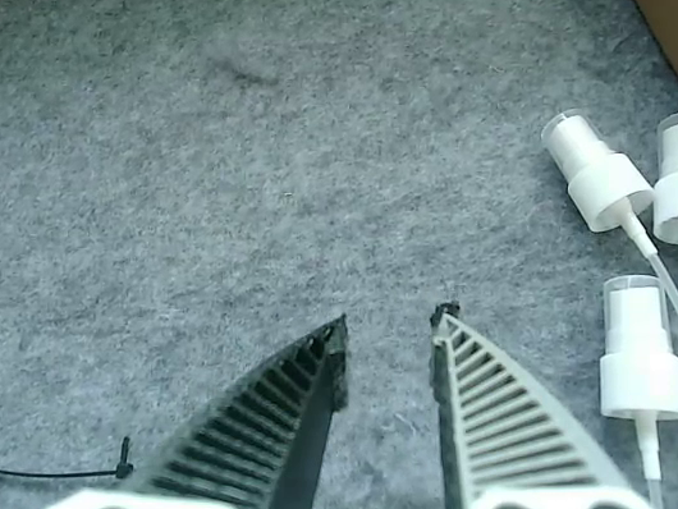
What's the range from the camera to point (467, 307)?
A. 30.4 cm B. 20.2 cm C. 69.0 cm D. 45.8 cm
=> B.
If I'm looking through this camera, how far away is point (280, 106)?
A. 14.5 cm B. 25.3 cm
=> B.
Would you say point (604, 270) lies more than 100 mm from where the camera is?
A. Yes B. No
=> A.
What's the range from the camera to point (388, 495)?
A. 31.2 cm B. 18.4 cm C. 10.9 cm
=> B.
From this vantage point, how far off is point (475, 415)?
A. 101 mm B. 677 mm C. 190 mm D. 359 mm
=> A.
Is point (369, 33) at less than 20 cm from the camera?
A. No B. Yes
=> A.
